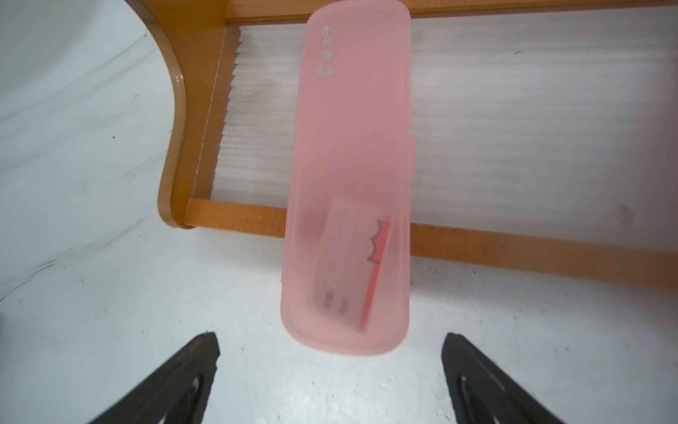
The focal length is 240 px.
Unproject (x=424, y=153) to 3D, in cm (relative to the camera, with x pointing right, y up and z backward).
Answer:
(7.0, 4.2, -18.0)

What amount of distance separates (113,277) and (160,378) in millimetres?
207

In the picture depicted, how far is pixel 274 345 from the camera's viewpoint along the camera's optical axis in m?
0.180

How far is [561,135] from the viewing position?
165 millimetres

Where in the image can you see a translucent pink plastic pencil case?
(352,184)

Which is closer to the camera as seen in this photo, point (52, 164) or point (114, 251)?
point (114, 251)

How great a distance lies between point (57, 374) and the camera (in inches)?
8.14

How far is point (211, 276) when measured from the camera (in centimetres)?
19.8

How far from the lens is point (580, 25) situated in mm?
176

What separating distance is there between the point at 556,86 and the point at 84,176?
42.1 cm

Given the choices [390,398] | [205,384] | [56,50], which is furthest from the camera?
[56,50]

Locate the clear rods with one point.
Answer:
(514, 128)

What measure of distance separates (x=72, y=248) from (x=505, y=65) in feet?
1.338

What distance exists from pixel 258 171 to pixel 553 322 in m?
0.238

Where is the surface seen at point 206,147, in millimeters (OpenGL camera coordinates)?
(-105, 50, -198)

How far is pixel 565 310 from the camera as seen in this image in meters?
0.154

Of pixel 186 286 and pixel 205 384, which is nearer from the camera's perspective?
pixel 205 384

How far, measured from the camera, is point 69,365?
0.676ft

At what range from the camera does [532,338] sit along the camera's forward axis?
155 mm
